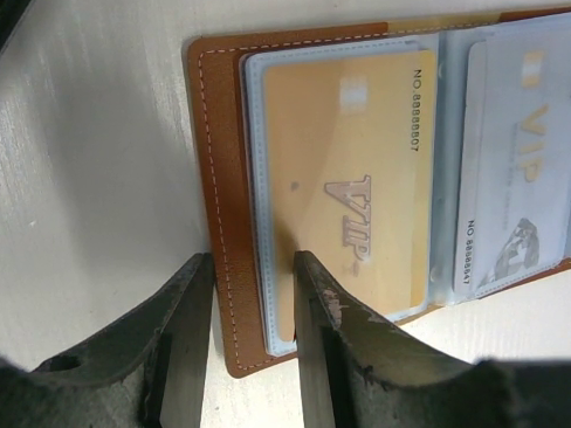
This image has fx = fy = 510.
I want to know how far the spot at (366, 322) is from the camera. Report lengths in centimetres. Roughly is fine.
9
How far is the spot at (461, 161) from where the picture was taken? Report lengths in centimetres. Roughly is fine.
16
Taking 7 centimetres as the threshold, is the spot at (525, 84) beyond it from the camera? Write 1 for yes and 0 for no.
1
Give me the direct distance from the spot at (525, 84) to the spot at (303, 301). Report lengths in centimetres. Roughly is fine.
10
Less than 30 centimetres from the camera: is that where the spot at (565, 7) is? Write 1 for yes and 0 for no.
1
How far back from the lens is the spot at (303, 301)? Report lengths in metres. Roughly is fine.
0.12
